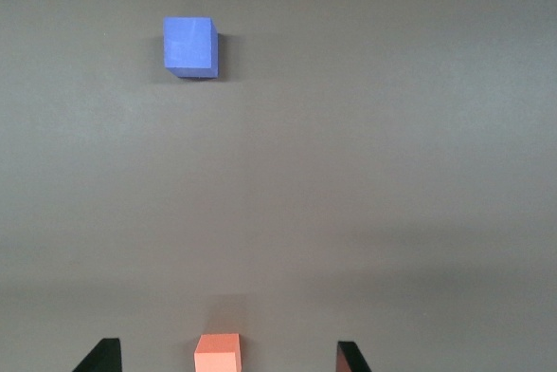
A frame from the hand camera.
If this photo were cropped to just its right half, would most of the purple block seen at [188, 47] survive the crop?
No.
If your eyes travel up the frame, which of the purple block seen at [188, 47] or the orange block seen at [217, 362] is the final one they meet?
The purple block.
If the orange block seen at [217, 362] were moved across to the opposite side of the gripper, which way would it go in the image, right or left?
Right.
If this photo were printed as a transparency, would the purple block seen at [188, 47] appear on the right or left when viewed face-down?
Right.
